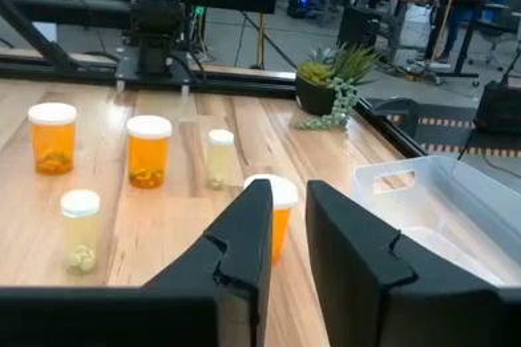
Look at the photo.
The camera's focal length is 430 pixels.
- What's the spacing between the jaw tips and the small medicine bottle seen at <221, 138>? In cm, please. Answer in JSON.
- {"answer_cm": 34.7}
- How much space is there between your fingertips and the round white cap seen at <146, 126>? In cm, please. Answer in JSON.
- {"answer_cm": 35.3}
